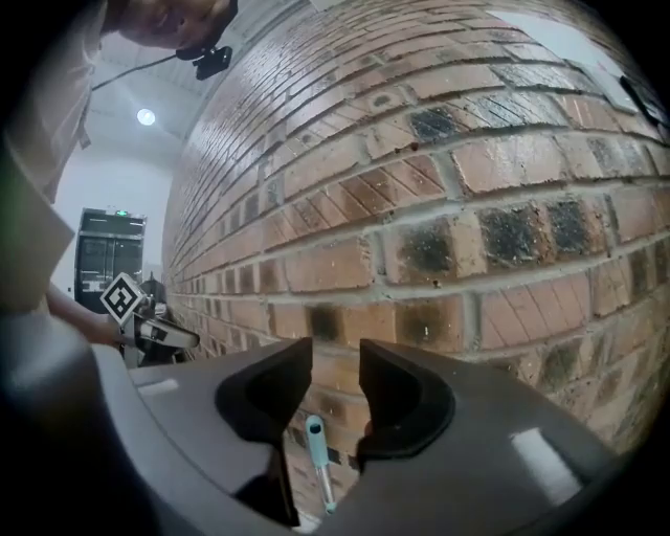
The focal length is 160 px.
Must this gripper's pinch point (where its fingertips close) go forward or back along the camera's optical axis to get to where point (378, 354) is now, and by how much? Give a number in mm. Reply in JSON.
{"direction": "back", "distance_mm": 26}

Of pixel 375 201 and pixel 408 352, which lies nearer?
pixel 408 352

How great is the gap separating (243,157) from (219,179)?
14.7 cm

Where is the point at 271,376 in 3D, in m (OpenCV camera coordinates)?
(-0.028, 0.050, 0.058)

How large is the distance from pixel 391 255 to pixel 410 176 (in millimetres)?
75

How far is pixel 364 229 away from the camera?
0.15 m

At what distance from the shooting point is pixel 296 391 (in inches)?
2.98

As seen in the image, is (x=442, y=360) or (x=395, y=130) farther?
(x=395, y=130)

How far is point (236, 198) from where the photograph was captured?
28.9cm

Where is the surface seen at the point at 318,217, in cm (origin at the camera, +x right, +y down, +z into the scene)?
(-2.0, -5.2, 17.3)

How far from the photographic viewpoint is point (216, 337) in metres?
0.35

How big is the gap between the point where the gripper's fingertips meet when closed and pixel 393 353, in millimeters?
48

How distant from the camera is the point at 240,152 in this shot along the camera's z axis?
306 mm

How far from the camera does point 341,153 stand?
0.526 feet

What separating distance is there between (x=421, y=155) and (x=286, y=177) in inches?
6.91

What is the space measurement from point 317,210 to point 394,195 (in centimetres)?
8.5

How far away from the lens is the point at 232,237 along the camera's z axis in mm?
285

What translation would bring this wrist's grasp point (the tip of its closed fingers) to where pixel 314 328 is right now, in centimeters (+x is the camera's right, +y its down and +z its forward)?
(-1.8, 2.1, 6.7)

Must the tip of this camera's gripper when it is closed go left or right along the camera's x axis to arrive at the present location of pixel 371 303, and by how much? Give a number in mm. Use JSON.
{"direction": "right", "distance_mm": 39}

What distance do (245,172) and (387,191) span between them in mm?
303

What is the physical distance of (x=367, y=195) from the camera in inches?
5.70

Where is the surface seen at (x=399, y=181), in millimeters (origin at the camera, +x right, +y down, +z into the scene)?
(58, -75, 129)

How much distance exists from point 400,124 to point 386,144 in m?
0.03

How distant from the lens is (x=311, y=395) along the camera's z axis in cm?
17.6

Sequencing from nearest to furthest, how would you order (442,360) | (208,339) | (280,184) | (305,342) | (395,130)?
(442,360) < (305,342) < (395,130) < (280,184) < (208,339)

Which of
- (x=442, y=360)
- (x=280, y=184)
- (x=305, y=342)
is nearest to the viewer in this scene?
(x=442, y=360)

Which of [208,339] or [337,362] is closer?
[337,362]
